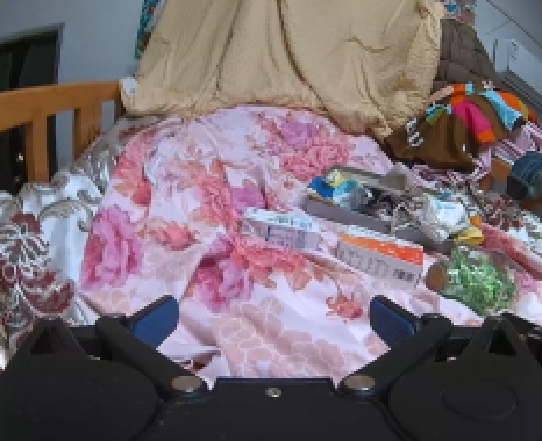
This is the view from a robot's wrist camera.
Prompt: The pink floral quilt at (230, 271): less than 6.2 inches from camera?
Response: no

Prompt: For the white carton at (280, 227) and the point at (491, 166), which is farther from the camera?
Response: the point at (491, 166)

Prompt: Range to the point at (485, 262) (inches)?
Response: approx. 14.9 inches

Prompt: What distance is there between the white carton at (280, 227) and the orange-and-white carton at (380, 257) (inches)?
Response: approx. 5.9 inches

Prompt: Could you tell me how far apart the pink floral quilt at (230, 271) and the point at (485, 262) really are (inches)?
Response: approx. 15.4 inches

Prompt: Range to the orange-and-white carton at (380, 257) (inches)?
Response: approx. 15.6 inches

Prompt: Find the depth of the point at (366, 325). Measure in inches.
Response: approx. 10.6 inches

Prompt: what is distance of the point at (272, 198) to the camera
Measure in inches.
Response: approx. 21.5 inches

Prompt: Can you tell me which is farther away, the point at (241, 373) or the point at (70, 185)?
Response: the point at (70, 185)

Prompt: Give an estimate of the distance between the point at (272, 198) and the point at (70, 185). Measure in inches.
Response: approx. 13.8 inches

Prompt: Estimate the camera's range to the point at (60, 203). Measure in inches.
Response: approx. 11.1 inches

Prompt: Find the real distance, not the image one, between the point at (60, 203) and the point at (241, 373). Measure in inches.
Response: approx. 10.9 inches

